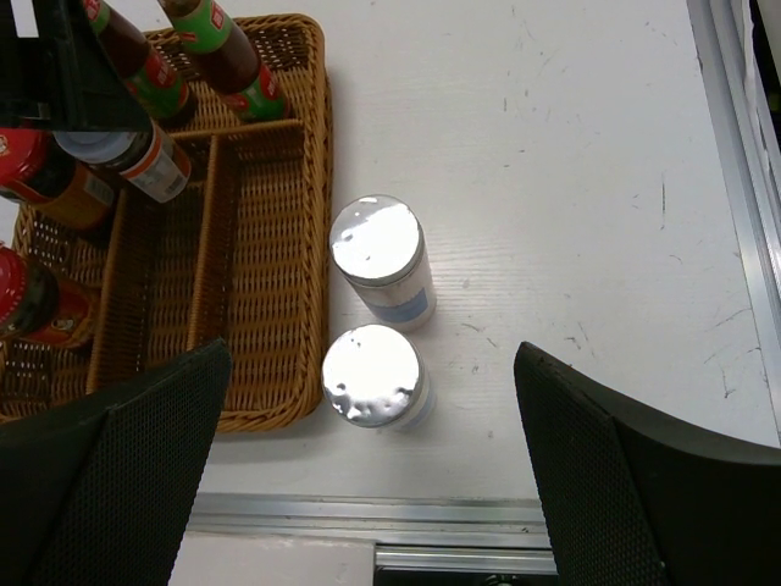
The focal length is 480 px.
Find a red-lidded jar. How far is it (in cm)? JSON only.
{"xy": [50, 310], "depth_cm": 36.1}
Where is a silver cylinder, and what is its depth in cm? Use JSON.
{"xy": [375, 377], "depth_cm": 26.7}
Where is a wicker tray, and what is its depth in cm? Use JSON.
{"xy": [226, 261], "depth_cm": 44.9}
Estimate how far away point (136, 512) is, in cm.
9.7
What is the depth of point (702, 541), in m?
0.062
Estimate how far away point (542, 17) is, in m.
0.498
